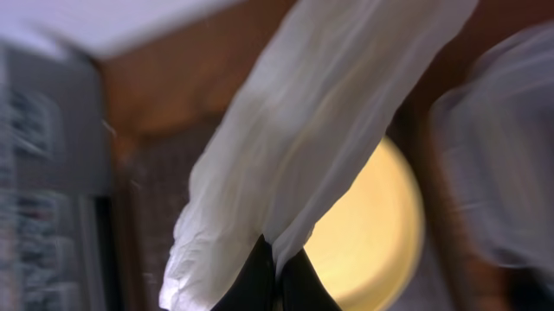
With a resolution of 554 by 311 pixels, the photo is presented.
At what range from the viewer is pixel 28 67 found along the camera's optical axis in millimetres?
268

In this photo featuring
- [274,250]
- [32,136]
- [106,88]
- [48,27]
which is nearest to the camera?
[274,250]

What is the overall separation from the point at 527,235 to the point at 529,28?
0.529 ft

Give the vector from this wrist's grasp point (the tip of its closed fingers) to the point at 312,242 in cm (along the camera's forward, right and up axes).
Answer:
(15.4, 3.4, -4.4)

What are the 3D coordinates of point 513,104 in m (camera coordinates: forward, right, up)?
(0.219, 0.189, 0.039)

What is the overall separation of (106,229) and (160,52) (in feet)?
0.668

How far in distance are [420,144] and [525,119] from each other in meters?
0.077

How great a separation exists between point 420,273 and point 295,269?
0.201 meters

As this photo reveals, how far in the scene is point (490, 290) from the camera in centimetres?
21.1

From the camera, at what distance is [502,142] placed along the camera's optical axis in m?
0.219

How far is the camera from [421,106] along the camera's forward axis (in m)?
0.237

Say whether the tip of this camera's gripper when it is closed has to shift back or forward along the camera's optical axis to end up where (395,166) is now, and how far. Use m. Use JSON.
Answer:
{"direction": "forward", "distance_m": 0.128}

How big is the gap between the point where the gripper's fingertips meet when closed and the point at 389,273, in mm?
167

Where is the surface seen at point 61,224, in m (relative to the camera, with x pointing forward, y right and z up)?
(0.257, -0.197, -0.065)

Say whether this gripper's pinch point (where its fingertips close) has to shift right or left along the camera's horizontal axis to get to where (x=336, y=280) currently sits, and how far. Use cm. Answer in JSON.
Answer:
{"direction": "right", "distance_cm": 5.3}

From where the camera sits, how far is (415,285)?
225 mm

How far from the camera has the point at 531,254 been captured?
20.5 centimetres

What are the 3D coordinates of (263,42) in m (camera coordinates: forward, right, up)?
(0.285, -0.011, 0.113)

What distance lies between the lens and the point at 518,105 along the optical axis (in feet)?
0.716

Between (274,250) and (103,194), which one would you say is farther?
(103,194)

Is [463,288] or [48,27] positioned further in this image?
[48,27]

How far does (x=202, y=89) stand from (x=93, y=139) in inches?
5.42

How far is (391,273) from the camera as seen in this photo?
0.720ft

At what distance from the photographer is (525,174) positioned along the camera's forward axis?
0.212m

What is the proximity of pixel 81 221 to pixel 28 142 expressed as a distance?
0.284 ft

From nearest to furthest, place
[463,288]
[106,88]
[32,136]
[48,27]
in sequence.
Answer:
[463,288], [32,136], [48,27], [106,88]

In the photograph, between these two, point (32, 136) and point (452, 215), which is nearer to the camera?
point (452, 215)
